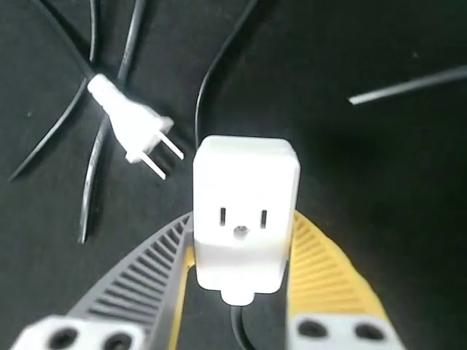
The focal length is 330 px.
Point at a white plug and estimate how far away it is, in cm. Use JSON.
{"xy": [245, 176], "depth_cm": 10.2}
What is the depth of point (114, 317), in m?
0.078
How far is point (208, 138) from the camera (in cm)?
11.4
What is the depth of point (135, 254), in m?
0.100
